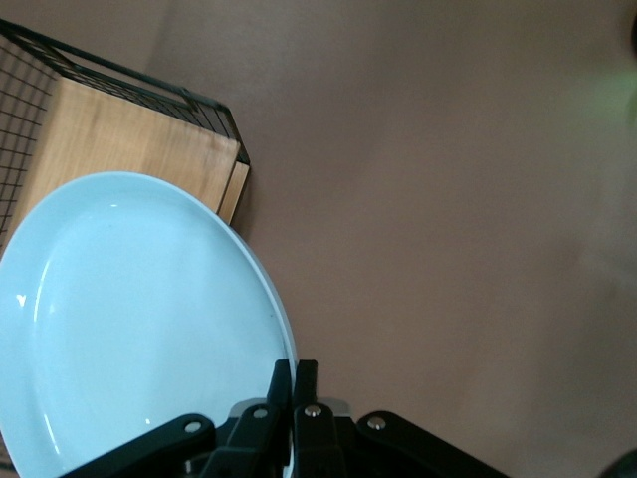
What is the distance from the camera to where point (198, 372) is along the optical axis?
0.603ft

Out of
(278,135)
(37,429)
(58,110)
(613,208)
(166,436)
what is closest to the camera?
(166,436)

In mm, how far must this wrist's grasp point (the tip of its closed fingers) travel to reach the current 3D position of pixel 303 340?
364

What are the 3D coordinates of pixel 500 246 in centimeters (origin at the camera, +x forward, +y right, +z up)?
(54.6, 25.5, -0.8)

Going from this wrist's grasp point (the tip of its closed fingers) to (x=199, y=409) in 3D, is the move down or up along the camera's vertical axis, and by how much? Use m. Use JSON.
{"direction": "down", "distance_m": 0.022}

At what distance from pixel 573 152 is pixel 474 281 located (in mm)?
235

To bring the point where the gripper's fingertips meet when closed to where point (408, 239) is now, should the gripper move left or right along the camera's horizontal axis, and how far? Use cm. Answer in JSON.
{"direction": "right", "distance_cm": 13.1}

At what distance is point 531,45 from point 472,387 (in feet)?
1.61

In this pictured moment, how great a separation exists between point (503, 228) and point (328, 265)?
10.02 inches

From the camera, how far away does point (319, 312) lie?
0.52m

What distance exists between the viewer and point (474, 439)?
22.34 inches

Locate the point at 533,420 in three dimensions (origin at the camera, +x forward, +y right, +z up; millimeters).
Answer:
(578, 323, -273)

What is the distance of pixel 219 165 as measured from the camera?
0.33 meters

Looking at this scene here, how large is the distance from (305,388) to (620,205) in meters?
0.63

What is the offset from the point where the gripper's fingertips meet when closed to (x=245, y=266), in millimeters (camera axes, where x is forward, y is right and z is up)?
(9, -23, 48)

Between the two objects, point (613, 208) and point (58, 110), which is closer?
point (58, 110)

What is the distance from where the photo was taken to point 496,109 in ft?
1.73

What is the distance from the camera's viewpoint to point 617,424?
59.8cm

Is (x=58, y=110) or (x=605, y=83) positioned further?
(x=605, y=83)

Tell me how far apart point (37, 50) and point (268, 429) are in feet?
1.13

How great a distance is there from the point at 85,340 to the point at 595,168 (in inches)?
25.67

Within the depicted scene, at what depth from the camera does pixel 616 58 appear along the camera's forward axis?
54.5 cm

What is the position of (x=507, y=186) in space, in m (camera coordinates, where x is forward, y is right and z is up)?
(0.540, 0.262, 0.076)

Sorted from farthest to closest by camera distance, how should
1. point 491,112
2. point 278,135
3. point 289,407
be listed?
point 491,112
point 278,135
point 289,407

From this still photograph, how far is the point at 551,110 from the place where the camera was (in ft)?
1.77

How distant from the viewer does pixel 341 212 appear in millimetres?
513

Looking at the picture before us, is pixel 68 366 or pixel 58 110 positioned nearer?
pixel 68 366
